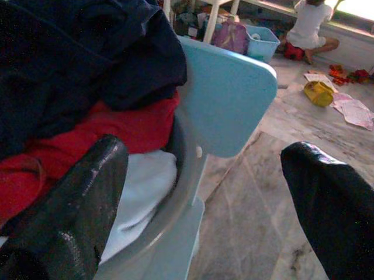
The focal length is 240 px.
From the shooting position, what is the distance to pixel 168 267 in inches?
17.99

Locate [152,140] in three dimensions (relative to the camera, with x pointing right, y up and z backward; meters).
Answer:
(-0.043, -0.003, -0.301)

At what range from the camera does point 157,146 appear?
305 mm

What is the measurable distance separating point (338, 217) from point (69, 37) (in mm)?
264

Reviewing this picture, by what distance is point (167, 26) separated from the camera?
0.31 meters

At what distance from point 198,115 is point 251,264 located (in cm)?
63.3

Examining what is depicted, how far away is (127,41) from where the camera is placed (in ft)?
0.91

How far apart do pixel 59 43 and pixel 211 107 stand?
0.781 feet

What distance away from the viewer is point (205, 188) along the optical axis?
957 millimetres

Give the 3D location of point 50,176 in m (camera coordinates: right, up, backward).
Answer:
(-0.121, -0.034, -0.211)

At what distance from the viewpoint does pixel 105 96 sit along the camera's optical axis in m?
0.29

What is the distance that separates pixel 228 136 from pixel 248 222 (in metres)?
0.59

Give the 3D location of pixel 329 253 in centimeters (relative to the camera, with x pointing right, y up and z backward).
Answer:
(4.4, -3.5, -7.2)

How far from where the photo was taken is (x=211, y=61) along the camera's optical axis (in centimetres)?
35.7

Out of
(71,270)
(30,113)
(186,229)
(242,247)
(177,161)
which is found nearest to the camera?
(71,270)

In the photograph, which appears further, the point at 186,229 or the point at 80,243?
the point at 186,229

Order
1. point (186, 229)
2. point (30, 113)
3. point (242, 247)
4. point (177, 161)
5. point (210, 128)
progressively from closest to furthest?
1. point (30, 113)
2. point (177, 161)
3. point (210, 128)
4. point (186, 229)
5. point (242, 247)

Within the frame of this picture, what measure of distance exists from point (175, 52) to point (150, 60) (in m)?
0.04

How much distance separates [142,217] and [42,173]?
9.8 centimetres

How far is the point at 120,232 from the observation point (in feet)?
0.57

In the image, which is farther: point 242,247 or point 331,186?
point 242,247

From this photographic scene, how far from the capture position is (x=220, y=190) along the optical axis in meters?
0.96
